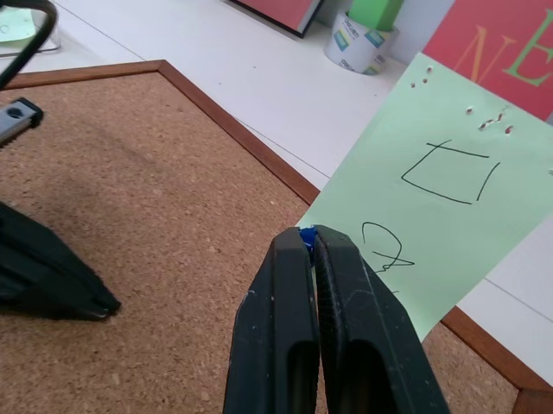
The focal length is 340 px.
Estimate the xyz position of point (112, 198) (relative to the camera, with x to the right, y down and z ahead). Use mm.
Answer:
(-93, -5, 197)

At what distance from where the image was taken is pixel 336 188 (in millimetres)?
117

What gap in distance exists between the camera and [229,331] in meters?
0.158

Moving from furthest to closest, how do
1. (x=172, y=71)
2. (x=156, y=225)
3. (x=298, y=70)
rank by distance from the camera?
(x=298, y=70) → (x=172, y=71) → (x=156, y=225)

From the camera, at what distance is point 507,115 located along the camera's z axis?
9.6 centimetres

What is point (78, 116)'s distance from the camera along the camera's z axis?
0.790ft

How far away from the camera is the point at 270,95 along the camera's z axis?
0.359m

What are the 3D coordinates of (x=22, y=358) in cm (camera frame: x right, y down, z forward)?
(-9.6, 5.9, 13.0)

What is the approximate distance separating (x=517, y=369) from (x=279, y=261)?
0.606ft

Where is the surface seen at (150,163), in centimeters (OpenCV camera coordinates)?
(-8.1, -2.9, 22.6)

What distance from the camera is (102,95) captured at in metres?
0.268

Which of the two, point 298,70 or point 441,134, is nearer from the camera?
point 441,134

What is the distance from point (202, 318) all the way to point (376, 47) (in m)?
0.440

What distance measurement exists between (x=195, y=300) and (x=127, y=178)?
0.309 ft

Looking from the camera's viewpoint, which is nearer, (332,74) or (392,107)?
(392,107)

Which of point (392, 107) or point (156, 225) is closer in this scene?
point (392, 107)

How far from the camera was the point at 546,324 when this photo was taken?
8.89 inches

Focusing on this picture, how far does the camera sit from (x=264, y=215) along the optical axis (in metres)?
0.219

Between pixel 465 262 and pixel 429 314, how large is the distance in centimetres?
2.3

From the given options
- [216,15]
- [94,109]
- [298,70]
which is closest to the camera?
[94,109]

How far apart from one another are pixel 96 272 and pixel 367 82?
16.66 inches

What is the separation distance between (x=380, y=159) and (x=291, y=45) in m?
0.433

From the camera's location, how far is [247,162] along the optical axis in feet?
0.832
